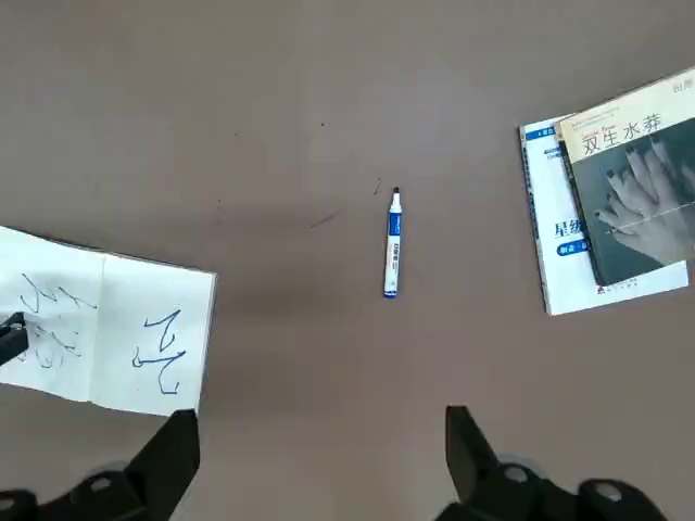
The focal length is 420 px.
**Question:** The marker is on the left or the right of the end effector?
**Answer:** right

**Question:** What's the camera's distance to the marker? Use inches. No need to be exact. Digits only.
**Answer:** 20

